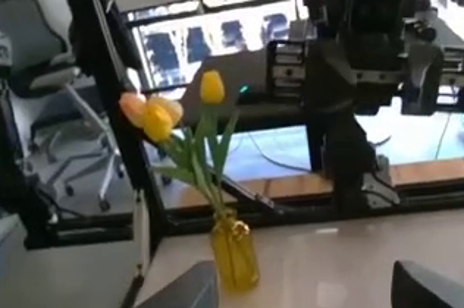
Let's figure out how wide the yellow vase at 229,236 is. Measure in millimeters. 59mm
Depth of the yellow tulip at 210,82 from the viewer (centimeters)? 70cm
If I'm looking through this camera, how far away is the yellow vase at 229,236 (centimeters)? 70cm
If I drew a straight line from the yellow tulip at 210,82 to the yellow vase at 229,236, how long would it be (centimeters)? 23cm
